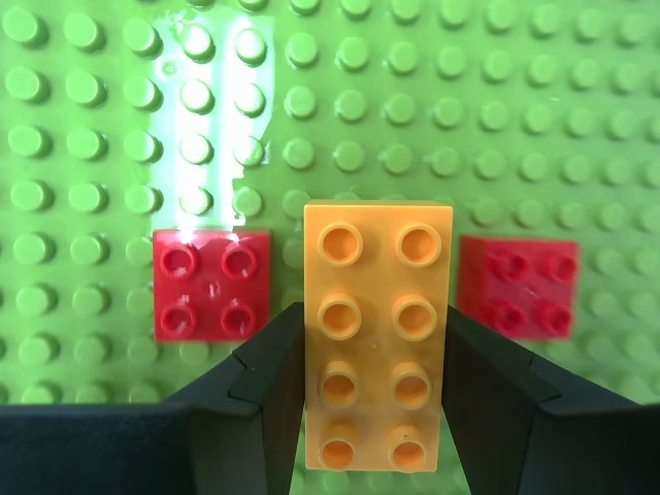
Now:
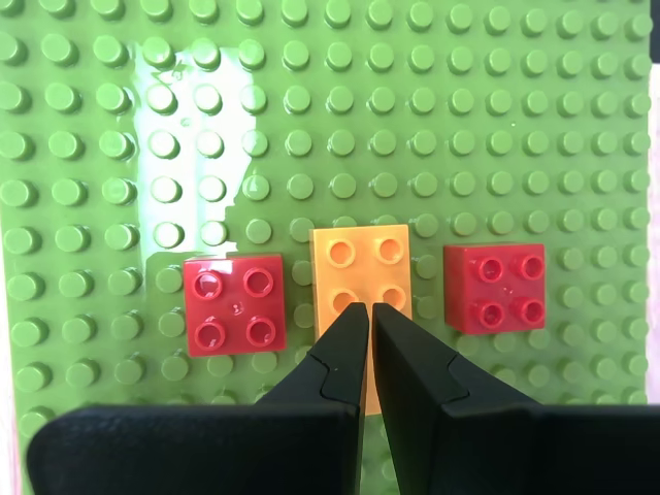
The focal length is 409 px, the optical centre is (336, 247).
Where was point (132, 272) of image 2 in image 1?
[99, 239]
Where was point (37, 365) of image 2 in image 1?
out of view
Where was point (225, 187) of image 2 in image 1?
[211, 148]
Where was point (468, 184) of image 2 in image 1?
[496, 165]
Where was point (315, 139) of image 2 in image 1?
[319, 99]
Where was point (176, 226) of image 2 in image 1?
[153, 190]
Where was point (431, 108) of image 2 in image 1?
[460, 72]
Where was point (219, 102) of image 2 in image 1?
[209, 47]
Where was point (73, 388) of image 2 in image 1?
[27, 364]
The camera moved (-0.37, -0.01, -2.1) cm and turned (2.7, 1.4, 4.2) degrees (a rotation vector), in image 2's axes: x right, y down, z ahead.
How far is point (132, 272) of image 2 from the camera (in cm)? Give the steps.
Match in image 1: (99, 239)
Lens distortion: small
Without the rotation = (99, 239) rotated by (-2.7, -1.4, -4.2) degrees = (86, 276)
Disparity in x = 86 − 132 = -46 px
Pixels from centre = 86 − 336 = -250 px
Depth = (focal length × move right − pixels from centre × move ahead) ÷ disparity = (409 × (-0.37) − (-250) × (-2.1)) ÷ (-46) = (-151.33 − 525) ÷ (-46) = -676.33 ÷ (-46) = 14.7 cm
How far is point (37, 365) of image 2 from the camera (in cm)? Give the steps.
Match in image 1: out of view, so can't triangulate
Depth by eye ≈ 14.4 cm
